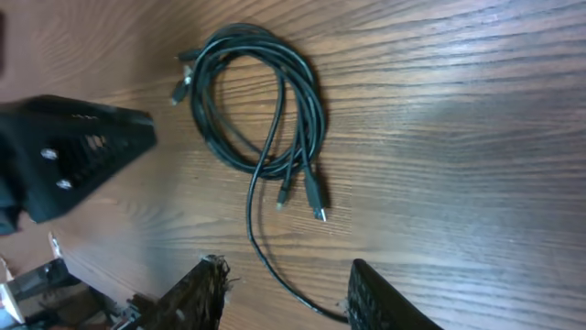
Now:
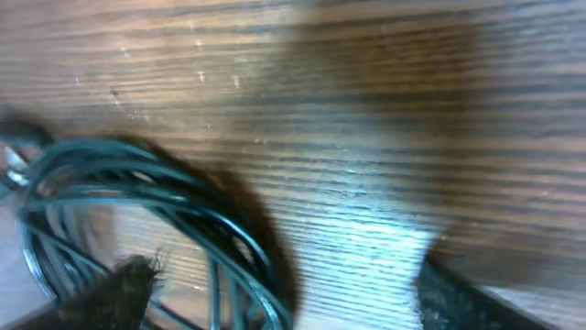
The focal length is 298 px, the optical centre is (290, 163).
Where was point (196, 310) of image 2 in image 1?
[225, 230]
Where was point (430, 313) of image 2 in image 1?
on the gripper
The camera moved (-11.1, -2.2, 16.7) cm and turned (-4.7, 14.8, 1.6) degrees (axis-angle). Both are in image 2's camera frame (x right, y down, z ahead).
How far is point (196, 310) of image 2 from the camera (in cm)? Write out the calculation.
In image 1: (225, 230)
Lens distortion: small
Without the rotation = (225, 230) rotated by (4.7, -14.8, -1.6) degrees = (141, 213)
Disparity in y = 213 - 310 = -97 px
Pixels from centre = 213 - 163 = 50 px
Depth = (focal length * move down - pixels from centre * move ahead) / disparity = (298 * (-2.2) - 50 * 16.7) / (-97) = (-655.6 - 835) / (-97) = -1490.6 / (-97) = 15.4 cm
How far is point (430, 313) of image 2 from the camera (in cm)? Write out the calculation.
In image 1: it moves with the camera, so can't triangulate
Depth: about 8.7 cm
